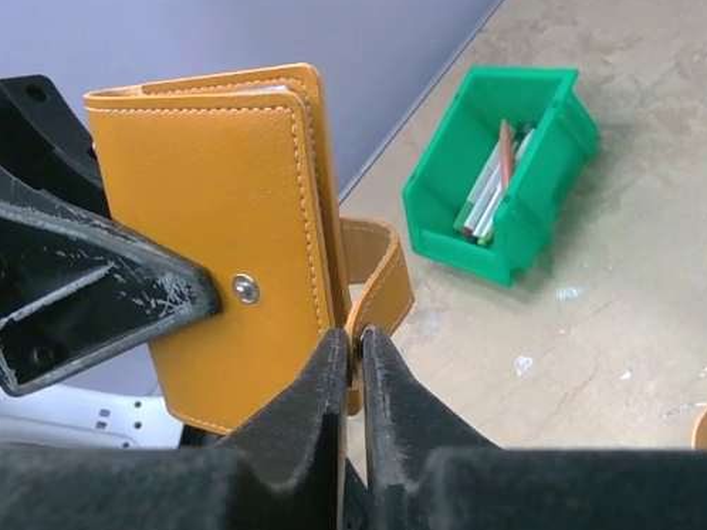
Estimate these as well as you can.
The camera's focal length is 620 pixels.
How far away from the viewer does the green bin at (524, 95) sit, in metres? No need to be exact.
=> The green bin at (524, 95) sits about 0.55 m away.
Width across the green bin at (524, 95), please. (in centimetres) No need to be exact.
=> Best guess: 13 cm.
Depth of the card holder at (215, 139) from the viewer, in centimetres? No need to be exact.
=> Around 15 cm.
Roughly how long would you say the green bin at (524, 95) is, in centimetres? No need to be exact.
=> close to 19 cm
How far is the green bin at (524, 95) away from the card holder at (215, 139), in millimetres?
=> Roughly 460 mm in a straight line.
